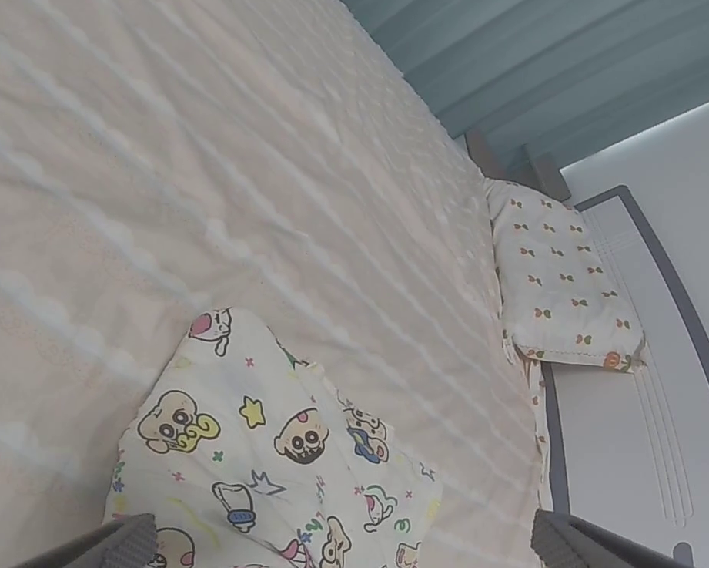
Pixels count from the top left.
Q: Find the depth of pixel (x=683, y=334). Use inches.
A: 33.6 inches
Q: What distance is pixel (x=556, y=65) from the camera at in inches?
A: 52.7 inches
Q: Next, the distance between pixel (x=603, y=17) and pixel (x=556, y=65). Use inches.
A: 10.1 inches
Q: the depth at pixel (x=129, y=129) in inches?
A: 12.4 inches
